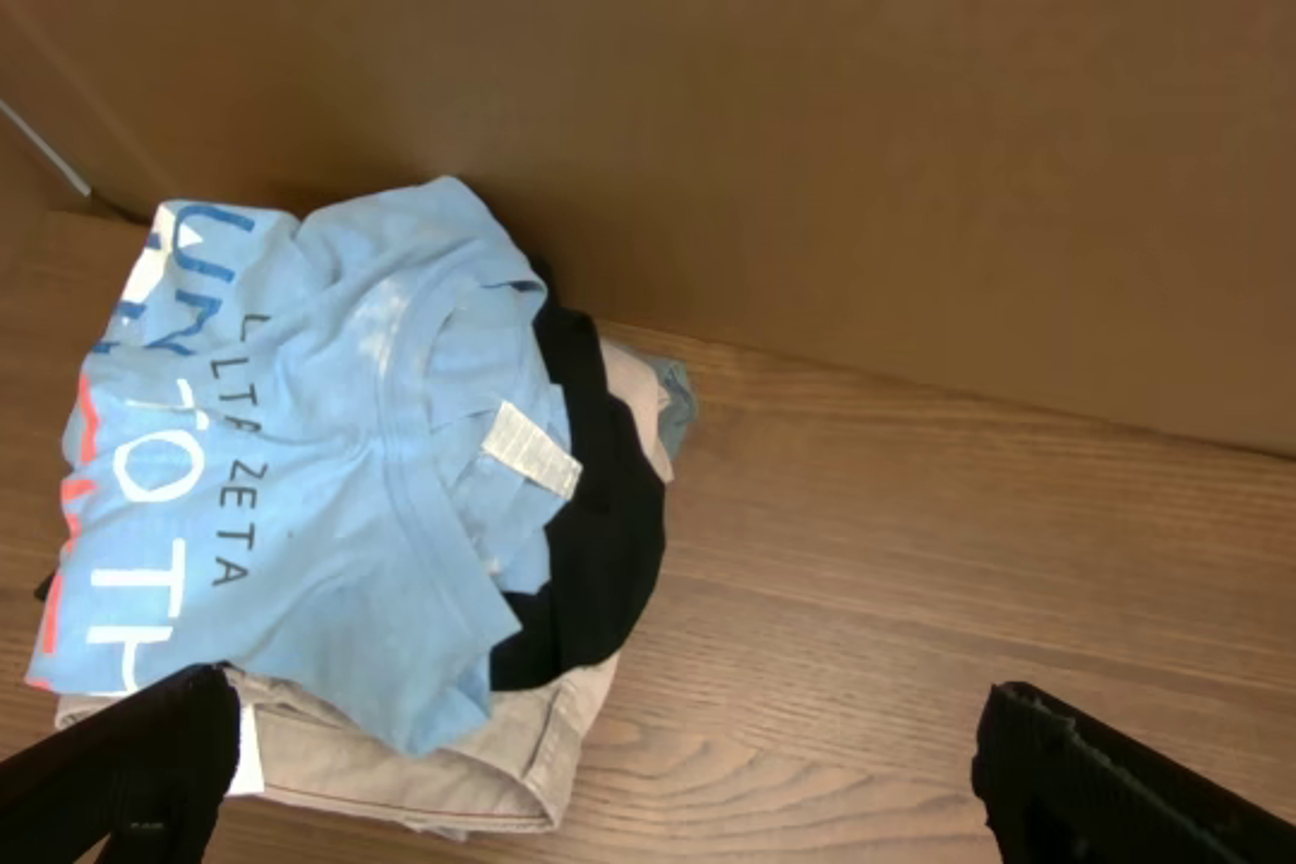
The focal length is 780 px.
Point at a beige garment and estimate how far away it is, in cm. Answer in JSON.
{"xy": [490, 783], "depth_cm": 37.1}
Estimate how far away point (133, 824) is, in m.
0.078
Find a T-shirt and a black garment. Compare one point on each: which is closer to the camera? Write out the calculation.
T-shirt: pixel (298, 517), depth ≈ 32.0 cm
Black garment: pixel (579, 615), depth ≈ 35.7 cm
Compare the depths: 32.0 < 35.7
Closer: T-shirt
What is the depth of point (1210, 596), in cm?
49.2
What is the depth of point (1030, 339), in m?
0.450
